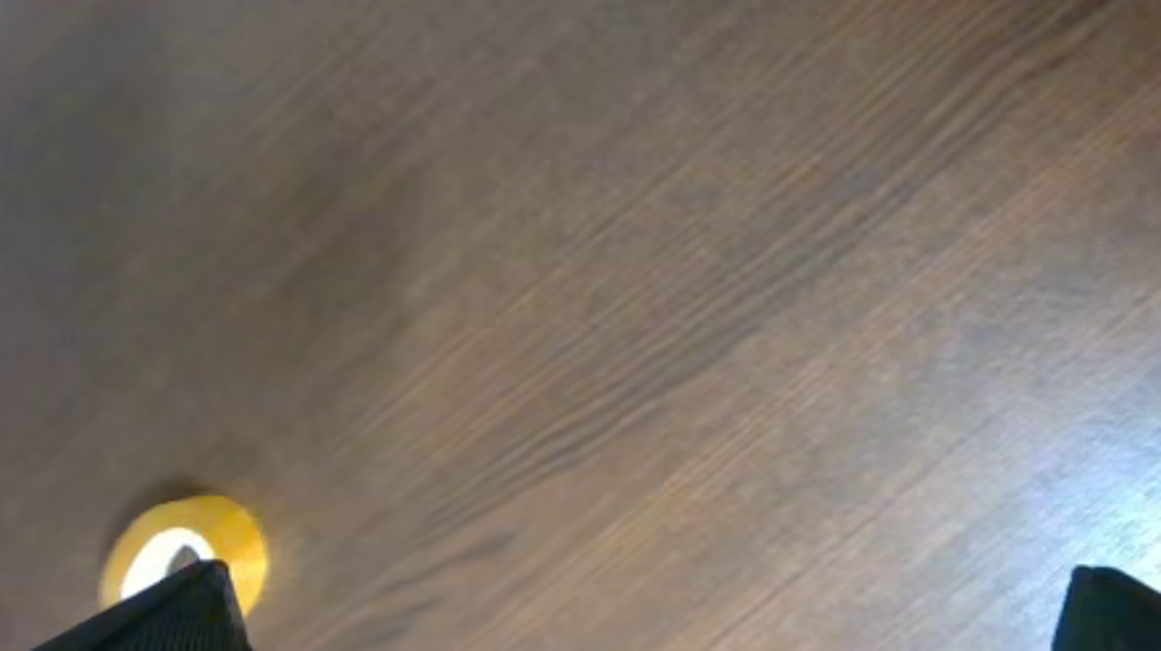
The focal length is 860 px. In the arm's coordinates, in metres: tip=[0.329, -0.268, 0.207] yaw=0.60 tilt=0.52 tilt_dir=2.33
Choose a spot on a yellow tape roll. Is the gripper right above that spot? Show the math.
Yellow tape roll: pixel (200, 523)
Where the gripper would land: (714, 440)
Error right in the image ~ -0.185 m
Error up in the image ~ -0.032 m
Image right, in the arm's axes = (cos(yaw), sin(yaw)) = (cos(0.60), sin(0.60)) = (0.825, 0.565)
Image up, in the arm's axes = (-sin(yaw), cos(yaw)) = (-0.565, 0.825)
Move = error right * image right + error up * image up = -0.185 * (0.825, 0.565) + (-0.032) * (-0.565, 0.825) = (-0.135, -0.131) m
New position = tip + move = (0.329, -0.268) + (-0.135, -0.131) = (0.194, -0.399) m
Distance to move = sqrt((-0.135)**2 + (-0.131)**2) = 0.188 m
Lined up (within 0.02 m)? 0.188 >= 0.02, so no
